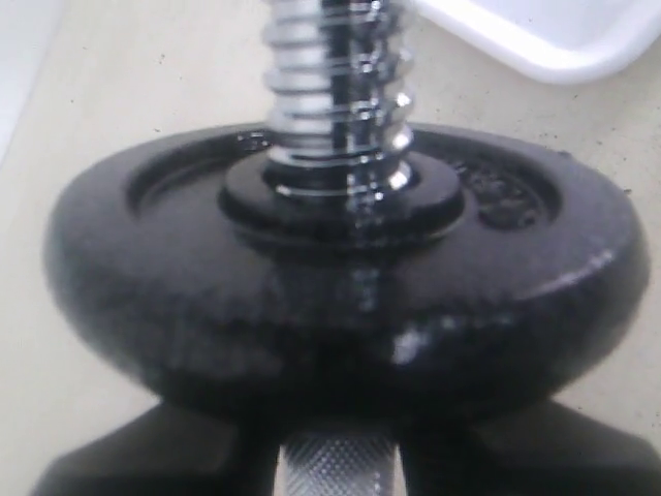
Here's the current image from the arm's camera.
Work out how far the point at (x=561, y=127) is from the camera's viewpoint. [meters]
0.210 m.

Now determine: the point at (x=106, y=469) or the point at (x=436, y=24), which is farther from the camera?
The point at (x=436, y=24).

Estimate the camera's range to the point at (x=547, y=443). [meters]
0.062 m.

